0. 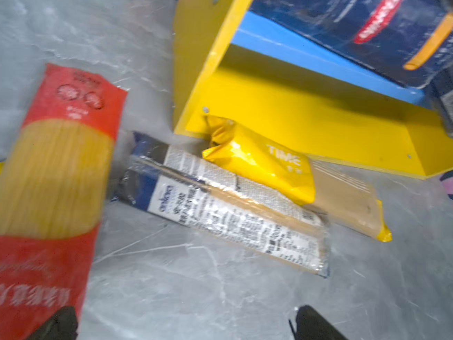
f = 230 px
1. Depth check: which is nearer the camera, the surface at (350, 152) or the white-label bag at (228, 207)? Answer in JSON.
{"result": "white-label bag at (228, 207)"}
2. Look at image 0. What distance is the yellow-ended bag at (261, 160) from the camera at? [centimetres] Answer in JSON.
{"result_cm": 28.7}
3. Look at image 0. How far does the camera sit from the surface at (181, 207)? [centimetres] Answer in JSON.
{"result_cm": 23.6}
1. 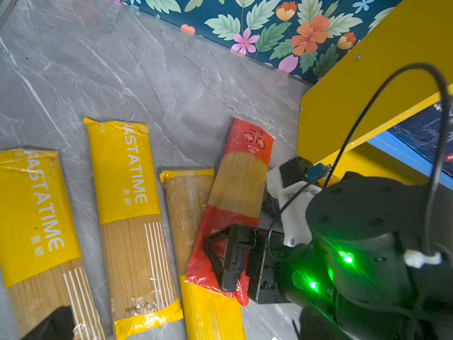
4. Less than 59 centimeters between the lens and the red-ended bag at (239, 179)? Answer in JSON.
{"result": true}
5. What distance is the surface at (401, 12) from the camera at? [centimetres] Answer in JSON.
{"result_cm": 41.3}
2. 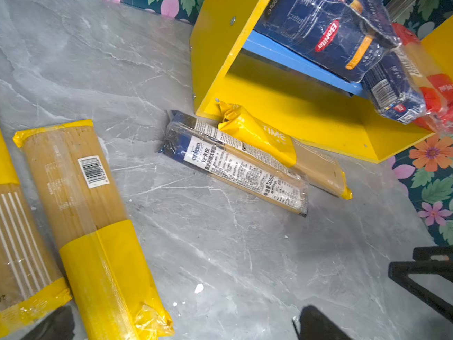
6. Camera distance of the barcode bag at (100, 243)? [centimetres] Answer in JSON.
{"result_cm": 21.7}
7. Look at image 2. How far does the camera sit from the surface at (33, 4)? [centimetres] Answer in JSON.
{"result_cm": 34.9}
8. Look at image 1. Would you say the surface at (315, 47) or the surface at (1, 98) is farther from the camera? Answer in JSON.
{"result": "surface at (315, 47)"}
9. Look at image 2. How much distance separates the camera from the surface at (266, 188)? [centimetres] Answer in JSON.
{"result_cm": 39.0}
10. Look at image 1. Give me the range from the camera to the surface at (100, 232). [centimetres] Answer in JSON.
{"result_cm": 28.0}
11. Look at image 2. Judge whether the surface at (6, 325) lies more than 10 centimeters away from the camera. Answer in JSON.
{"result": true}
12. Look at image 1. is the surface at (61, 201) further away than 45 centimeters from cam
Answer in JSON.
{"result": false}
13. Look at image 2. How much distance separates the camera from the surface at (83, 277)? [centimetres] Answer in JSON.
{"result_cm": 19.8}
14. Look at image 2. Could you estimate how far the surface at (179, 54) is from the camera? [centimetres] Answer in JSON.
{"result_cm": 47.7}
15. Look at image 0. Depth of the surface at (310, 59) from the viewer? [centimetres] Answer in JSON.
{"result_cm": 22.8}
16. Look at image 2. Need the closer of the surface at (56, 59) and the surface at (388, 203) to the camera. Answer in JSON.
{"result": "surface at (56, 59)"}
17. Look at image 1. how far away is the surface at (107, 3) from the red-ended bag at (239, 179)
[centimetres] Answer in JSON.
{"result_cm": 41.1}
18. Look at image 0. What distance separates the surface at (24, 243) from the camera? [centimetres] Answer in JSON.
{"result_cm": 14.1}
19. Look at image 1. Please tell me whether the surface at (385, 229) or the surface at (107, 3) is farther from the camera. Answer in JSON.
{"result": "surface at (107, 3)"}
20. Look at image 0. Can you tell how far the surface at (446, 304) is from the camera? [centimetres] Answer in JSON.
{"result_cm": 40.8}
